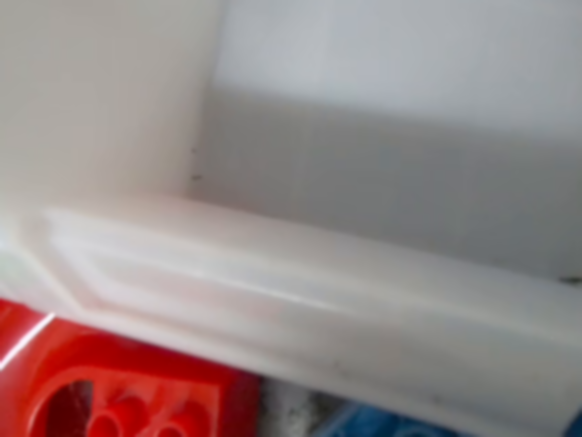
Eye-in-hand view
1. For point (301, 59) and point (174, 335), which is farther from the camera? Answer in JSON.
{"estimate": "point (301, 59)"}
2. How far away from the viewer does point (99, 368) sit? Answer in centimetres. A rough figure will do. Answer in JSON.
{"estimate_cm": 12}
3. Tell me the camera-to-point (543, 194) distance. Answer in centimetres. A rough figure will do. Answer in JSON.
{"estimate_cm": 9}
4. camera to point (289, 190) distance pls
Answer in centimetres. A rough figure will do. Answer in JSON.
{"estimate_cm": 12}
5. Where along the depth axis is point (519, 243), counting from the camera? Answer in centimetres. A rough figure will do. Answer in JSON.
{"estimate_cm": 10}
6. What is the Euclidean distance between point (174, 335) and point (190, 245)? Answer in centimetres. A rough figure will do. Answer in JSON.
{"estimate_cm": 2}
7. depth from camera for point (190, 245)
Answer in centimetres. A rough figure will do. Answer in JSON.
{"estimate_cm": 8}
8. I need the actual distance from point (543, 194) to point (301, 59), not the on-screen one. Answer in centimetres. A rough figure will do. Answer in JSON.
{"estimate_cm": 7}
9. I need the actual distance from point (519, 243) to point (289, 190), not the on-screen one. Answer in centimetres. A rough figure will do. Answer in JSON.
{"estimate_cm": 6}
